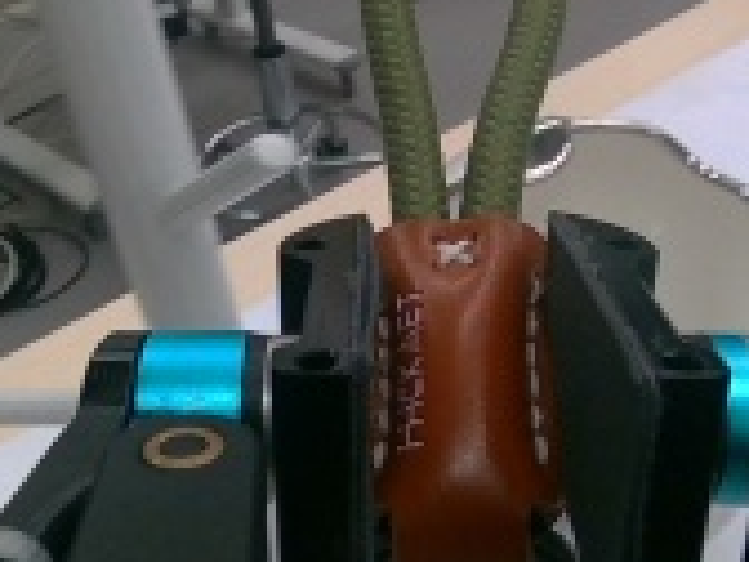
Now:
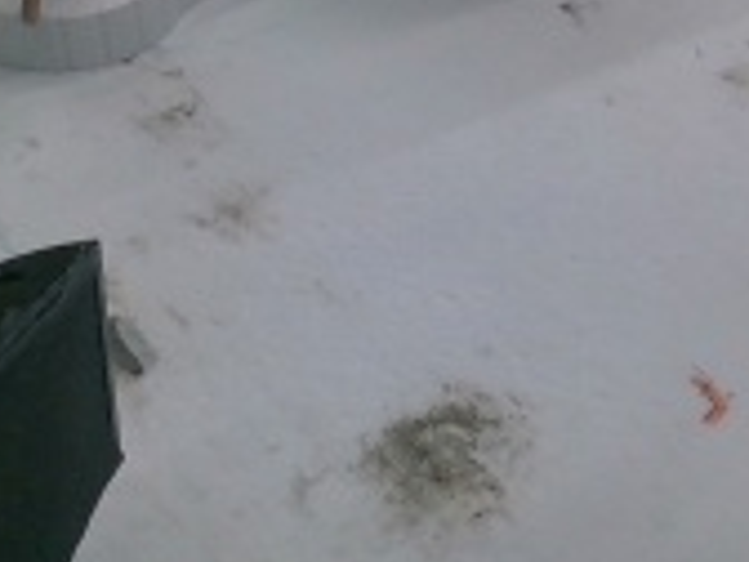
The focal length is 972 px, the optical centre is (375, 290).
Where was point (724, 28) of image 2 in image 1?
out of view
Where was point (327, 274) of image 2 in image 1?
out of view
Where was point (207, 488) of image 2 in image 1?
out of view
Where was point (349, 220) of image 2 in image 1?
out of view
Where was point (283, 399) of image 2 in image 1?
out of view
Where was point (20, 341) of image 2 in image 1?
on the gripper
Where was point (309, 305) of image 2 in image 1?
out of view
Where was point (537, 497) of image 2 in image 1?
out of view
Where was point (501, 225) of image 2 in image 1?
out of view
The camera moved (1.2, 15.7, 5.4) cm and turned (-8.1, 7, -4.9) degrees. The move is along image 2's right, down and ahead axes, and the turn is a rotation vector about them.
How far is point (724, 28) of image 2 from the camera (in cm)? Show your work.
Match in image 1: out of view, so can't triangulate
Depth by eye ≈ 28.3 cm
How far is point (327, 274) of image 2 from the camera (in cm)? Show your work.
Match in image 1: out of view, so can't triangulate
Depth by eye ≈ 20.8 cm
